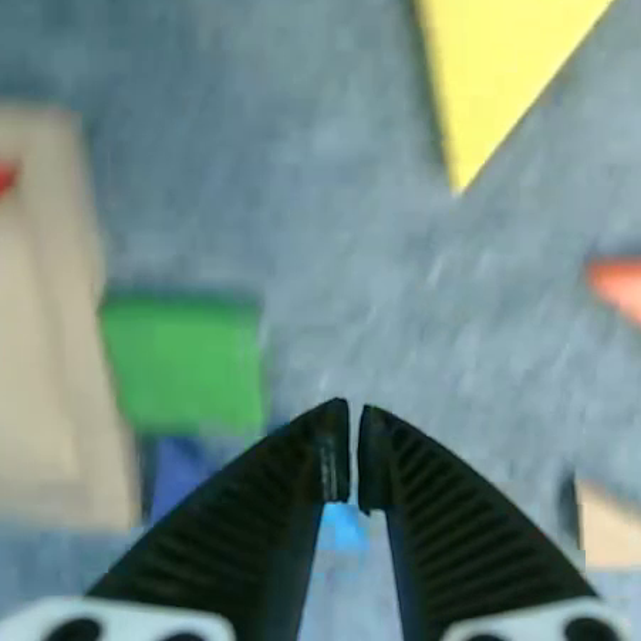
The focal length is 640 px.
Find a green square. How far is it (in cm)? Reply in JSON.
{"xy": [184, 353], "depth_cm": 15.3}
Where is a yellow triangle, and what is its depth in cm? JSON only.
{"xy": [505, 22], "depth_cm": 12.1}
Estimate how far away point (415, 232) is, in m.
0.146
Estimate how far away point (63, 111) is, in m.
0.135
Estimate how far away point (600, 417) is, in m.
0.170
